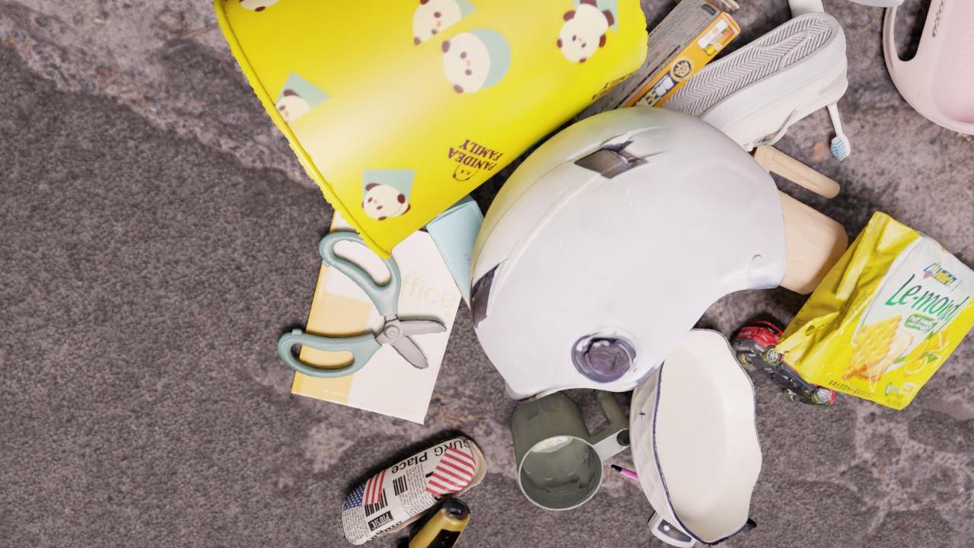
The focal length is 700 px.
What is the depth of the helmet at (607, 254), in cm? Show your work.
Edge pixels: (471, 258), (785, 258)
Physical span across the line of sight ~ 23.8 cm
Apparent span = 785 - 471 = 314 px
Depth = focal length * physical span / apparent span = 700 * 23.8 / 314 = 53.1 cm
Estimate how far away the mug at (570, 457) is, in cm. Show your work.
Edge pixels: (562, 392), (562, 510)
Physical span across the line of sight ~ 12.1 cm
Apparent span = 510 - 392 = 118 px
Depth = focal length * physical span / apparent span = 700 * 12.1 / 118 = 71.8 cm
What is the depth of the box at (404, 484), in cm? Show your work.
Edge pixels: (342, 532), (482, 452)
Physical span across the line of sight ~ 16.9 cm
Apparent span = sqrt((482 - 342)**2 + (532 - 452)**2) = 161 px
Depth = focal length * physical span / apparent span = 700 * 16.9 / 161 = 73.5 cm
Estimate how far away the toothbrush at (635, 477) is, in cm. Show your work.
Edge pixels: (611, 468), (756, 527)
Physical span across the line of sight ~ 17.4 cm
Apparent span = sqrt((756 - 611)**2 + (527 - 468)**2) = 157 px
Depth = focal length * physical span / apparent span = 700 * 17.4 / 157 = 77.6 cm
